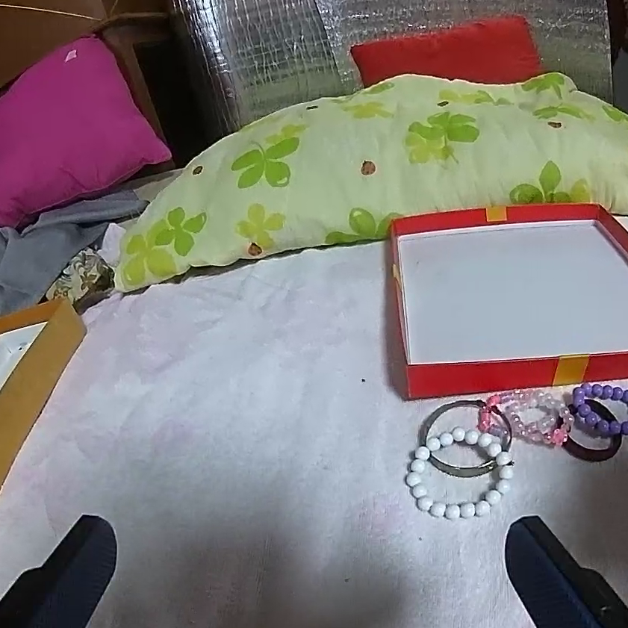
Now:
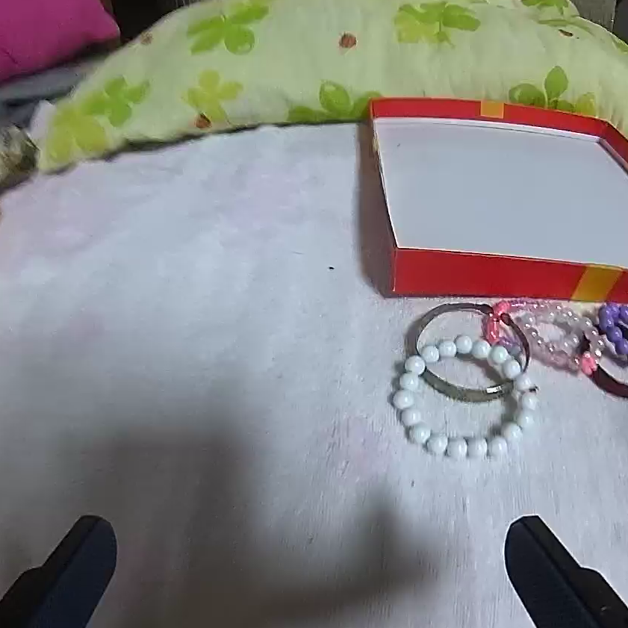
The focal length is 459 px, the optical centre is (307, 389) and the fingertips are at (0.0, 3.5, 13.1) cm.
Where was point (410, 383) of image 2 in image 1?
[419, 467]
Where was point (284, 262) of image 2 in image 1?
[328, 378]
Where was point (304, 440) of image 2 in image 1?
[342, 513]
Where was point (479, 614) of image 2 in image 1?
out of view
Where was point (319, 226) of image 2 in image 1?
[354, 345]
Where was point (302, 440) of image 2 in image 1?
[341, 513]
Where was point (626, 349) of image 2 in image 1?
[594, 421]
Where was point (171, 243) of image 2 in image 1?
[240, 365]
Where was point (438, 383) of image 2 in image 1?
[441, 465]
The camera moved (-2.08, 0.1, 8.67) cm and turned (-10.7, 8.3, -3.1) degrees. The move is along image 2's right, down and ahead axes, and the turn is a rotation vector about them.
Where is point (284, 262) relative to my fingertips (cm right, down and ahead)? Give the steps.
Same point in image 1: (328, 378)
Lens distortion: too large to triangulate
Estimated depth ~ 28.7 cm
Right of the camera ~ -1.4 cm
Down from the camera ~ -8.2 cm
From the fingertips = (right, down, depth) - fingertips = (-1.4, -8.2, 28.7) - (0.0, 3.5, 13.1) = (-1.4, -11.7, 15.6) cm
Between the fingers? no
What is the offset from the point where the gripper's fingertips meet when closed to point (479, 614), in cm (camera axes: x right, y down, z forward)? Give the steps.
Same point in image 1: out of view, so can't triangulate
Estimated depth ~ 16.2 cm
Right of the camera ~ 7.1 cm
Down from the camera ~ 9.2 cm
From the fingertips = (right, down, depth) - fingertips = (7.1, 9.2, 16.2) - (0.0, 3.5, 13.1) = (7.1, 5.7, 3.1) cm
Between the fingers? no
